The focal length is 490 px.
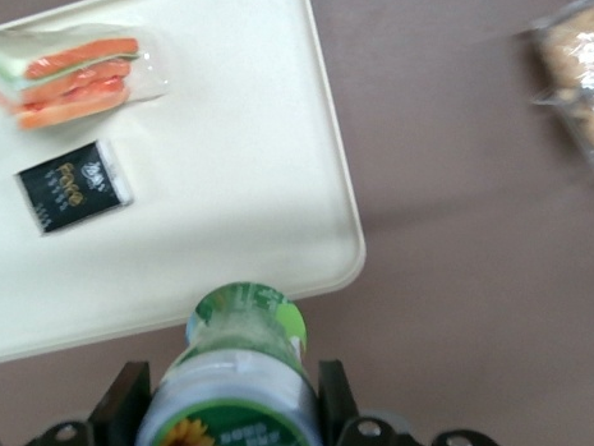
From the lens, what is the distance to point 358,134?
0.392 meters

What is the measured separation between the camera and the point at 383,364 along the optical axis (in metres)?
0.430

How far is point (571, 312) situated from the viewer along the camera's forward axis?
0.420m

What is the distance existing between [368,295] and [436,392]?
106mm

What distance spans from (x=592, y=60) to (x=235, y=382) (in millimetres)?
329

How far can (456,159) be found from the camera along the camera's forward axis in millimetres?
395

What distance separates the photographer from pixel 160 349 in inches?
16.85

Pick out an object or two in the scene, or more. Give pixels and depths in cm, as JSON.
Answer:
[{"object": "green gum", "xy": [231, 395], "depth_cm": 13.0}]

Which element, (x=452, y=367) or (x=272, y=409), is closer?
(x=272, y=409)

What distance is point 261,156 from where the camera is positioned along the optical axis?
0.394m

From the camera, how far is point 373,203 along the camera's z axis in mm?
403

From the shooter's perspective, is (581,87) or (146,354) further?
(146,354)

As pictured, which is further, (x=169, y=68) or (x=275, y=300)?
(x=169, y=68)

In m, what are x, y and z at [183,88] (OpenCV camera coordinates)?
(-0.091, -0.107, 0.383)

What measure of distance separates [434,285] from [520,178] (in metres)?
0.109

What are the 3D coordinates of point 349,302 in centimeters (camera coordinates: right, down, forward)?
(4.3, 6.6, 41.9)

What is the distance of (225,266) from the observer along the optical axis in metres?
0.411
